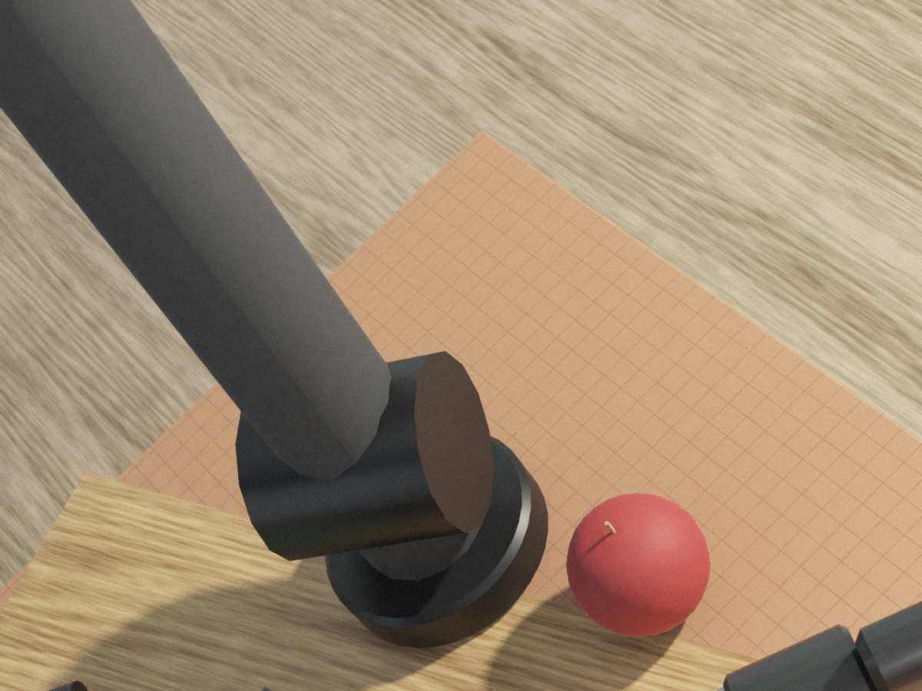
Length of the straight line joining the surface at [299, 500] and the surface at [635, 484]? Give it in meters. approx. 0.22m
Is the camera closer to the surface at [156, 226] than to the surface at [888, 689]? no
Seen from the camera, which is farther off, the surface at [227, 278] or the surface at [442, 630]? the surface at [442, 630]
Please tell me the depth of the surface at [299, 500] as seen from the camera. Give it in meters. approx. 1.27m
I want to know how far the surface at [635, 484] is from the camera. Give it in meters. approx. 1.36m
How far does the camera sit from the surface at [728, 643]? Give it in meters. approx. 1.27m
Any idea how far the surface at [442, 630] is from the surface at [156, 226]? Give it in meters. approx. 0.34m
